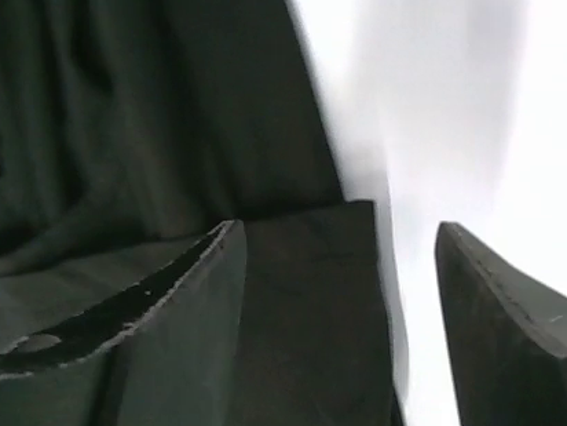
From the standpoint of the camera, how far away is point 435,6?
0.193 metres

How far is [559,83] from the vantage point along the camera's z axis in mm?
181

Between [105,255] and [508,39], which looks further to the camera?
[105,255]

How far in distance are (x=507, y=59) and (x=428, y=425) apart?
147mm

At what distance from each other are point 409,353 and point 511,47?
12.2 centimetres

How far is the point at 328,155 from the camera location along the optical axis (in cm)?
21.1

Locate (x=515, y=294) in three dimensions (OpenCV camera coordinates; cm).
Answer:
(4.0, 1.4, 9.1)

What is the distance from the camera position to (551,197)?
0.189 m

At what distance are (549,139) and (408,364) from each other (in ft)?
0.338

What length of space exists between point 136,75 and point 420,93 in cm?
10.4

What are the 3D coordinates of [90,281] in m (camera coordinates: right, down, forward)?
(-0.084, 0.030, 0.246)

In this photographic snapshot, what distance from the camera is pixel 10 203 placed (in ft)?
0.823

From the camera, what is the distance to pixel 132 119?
0.211 m

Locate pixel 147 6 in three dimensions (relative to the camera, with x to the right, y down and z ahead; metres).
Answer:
(-0.049, -0.075, 0.206)

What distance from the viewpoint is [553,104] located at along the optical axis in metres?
0.183

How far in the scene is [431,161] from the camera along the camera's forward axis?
202mm

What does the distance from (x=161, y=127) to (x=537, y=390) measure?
0.172 m

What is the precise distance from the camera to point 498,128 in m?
0.192

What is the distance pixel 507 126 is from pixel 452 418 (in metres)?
0.119
